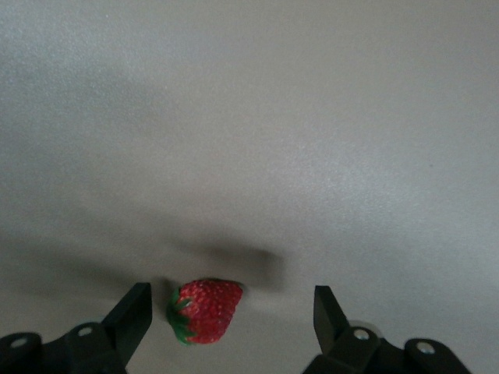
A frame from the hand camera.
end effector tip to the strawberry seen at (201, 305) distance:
2.2 cm
